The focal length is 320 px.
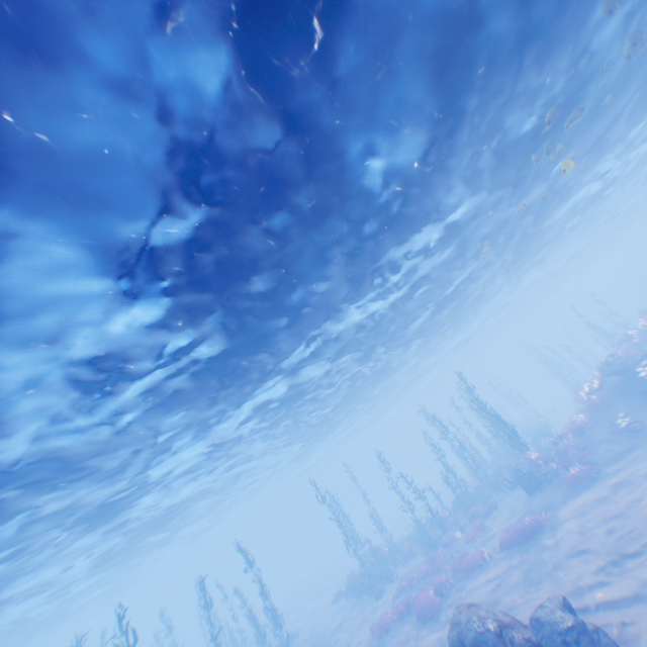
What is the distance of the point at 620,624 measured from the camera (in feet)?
27.3

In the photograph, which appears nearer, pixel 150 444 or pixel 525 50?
pixel 525 50

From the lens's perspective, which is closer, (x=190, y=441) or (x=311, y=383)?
(x=190, y=441)

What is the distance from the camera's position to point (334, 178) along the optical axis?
28.8 ft

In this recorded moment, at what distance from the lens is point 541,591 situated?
1136cm

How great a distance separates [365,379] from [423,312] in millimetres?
9098

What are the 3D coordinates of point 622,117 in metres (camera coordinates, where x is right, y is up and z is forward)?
(15.12, 10.41, 16.38)

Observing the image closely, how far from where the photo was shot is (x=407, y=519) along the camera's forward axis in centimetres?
3706

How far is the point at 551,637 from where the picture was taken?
8.00m

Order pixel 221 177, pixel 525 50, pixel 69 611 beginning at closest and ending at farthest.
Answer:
pixel 221 177, pixel 525 50, pixel 69 611

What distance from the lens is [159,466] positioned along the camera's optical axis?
17.8m

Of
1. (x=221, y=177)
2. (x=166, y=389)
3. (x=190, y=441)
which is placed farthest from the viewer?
(x=190, y=441)

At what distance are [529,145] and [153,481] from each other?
83.7 feet

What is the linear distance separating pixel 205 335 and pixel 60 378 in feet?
13.1

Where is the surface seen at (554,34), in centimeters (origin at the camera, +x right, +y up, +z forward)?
(660, 825, 924)

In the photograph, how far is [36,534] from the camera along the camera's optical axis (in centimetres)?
1567

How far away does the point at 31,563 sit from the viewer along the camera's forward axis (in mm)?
18297

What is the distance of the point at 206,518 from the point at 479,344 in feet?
166

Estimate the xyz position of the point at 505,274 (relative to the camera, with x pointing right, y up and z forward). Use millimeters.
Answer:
(16032, 4308, 28422)

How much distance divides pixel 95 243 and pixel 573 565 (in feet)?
57.5

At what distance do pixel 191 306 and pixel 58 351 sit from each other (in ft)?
10.9

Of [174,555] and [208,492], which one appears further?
[174,555]

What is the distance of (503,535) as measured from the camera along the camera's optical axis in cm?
1628
